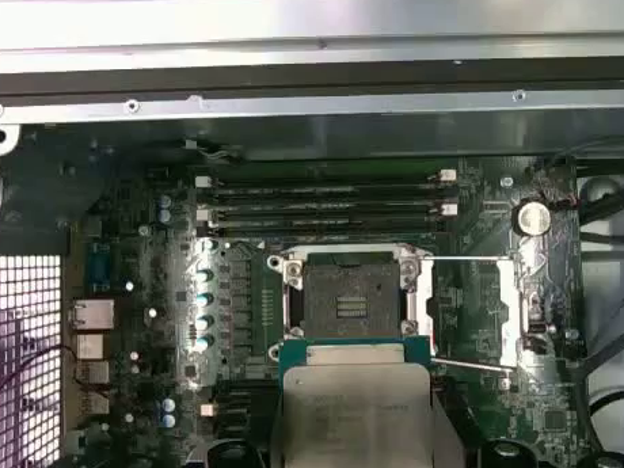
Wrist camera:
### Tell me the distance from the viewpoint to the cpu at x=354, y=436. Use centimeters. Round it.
I'd say 16 cm.

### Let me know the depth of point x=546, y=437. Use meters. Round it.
Somewhere near 0.33 m.

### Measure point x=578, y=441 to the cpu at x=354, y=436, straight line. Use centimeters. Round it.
They're about 24 cm apart.

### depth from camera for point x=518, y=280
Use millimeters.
Its depth is about 324 mm.

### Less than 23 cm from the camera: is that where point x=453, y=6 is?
No

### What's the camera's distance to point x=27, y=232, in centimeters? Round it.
Close to 26 cm.

